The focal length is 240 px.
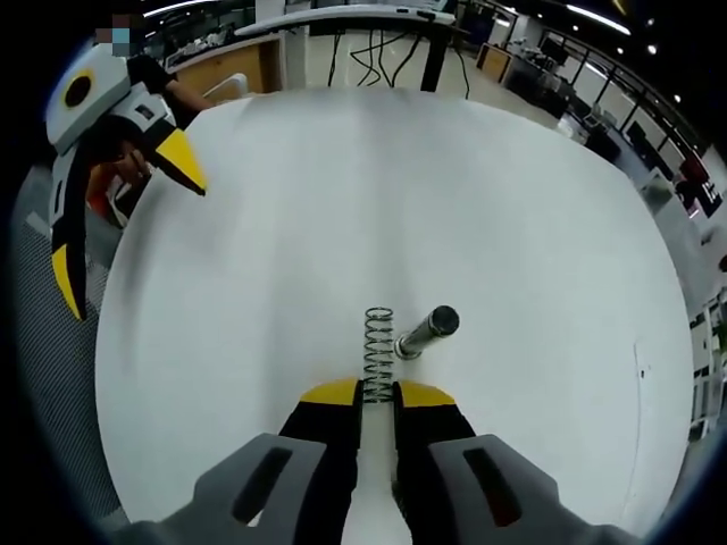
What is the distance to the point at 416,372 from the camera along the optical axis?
128 millimetres

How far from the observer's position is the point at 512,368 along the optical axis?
13.3cm

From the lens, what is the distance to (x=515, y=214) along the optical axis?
0.20 meters

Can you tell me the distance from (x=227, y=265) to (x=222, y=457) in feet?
0.42

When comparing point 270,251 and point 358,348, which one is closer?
point 358,348

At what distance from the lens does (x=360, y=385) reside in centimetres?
11.0

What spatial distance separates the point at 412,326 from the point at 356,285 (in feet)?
0.14

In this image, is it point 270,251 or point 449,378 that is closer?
point 449,378

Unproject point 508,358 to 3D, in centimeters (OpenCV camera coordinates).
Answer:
(9.0, 5.4, 13.6)

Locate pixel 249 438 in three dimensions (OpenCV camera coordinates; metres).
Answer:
(-0.070, 0.092, 0.101)

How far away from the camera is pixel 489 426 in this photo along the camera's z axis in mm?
115

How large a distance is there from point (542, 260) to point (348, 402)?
194 mm

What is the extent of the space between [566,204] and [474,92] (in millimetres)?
3562

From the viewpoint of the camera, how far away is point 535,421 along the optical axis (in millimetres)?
116

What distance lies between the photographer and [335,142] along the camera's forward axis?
213 mm

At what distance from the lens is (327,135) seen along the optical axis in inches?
8.58

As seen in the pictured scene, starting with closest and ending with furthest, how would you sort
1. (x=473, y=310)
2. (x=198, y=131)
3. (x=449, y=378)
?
(x=449, y=378) → (x=473, y=310) → (x=198, y=131)

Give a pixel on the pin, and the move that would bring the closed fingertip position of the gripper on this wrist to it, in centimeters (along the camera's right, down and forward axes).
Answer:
(428, 332), offset (1.7, -4.2, -3.9)

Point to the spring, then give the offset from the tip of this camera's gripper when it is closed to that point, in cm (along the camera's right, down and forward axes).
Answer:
(377, 342), offset (-0.1, -2.5, 0.9)
